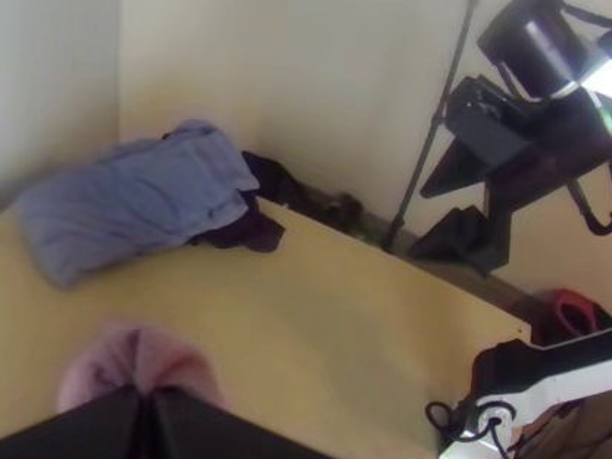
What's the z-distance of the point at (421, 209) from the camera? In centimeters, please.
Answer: Around 137 cm.
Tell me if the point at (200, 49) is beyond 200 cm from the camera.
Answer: no
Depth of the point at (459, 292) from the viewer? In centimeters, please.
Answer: I'd say 75 cm.
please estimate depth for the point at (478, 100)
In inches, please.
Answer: Looks like 13 in.
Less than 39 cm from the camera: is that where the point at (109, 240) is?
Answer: no
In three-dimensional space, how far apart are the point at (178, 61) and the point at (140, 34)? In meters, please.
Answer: My estimate is 0.23 m.
